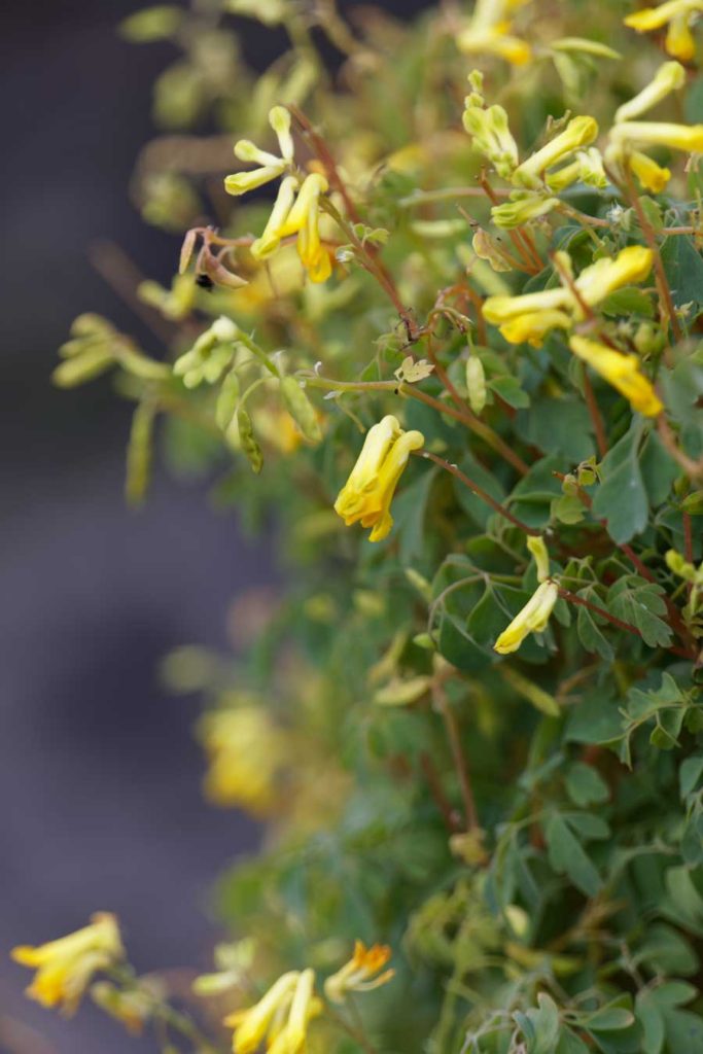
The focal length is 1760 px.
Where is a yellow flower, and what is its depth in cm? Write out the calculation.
Location: (563, 299)
Edges: (499, 327), (652, 256)
Size in pixels = sqrt((652 - 499)**2 + (327 - 256)**2) = 169 px
Physical size ~ 2.1 cm
Depth = focal length * physical size / size in pixels = 1760 * 2.1 / 169 = 21.9 cm
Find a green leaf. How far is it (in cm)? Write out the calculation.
Location: (623, 489)
Edges: (619, 542), (635, 420)
Size in pixels = sqrt((635 - 619)**2 + (542 - 420)**2) = 123 px
Physical size ~ 1.7 cm
Depth = focal length * physical size / size in pixels = 1760 * 1.7 / 123 = 24.3 cm
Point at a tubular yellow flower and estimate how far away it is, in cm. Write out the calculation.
Location: (377, 477)
Edges: (349, 526), (397, 422)
Size in pixels = sqrt((397 - 349)**2 + (526 - 422)**2) = 115 px
Physical size ~ 1.6 cm
Depth = focal length * physical size / size in pixels = 1760 * 1.6 / 115 = 24.5 cm
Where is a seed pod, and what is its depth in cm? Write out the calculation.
Location: (139, 453)
Edges: (134, 505), (145, 402)
Size in pixels = sqrt((145 - 134)**2 + (505 - 402)**2) = 104 px
Physical size ~ 1.9 cm
Depth = focal length * physical size / size in pixels = 1760 * 1.9 / 104 = 32.2 cm
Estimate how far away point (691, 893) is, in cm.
27.1
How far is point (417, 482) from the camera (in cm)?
28.7
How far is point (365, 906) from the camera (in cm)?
32.2
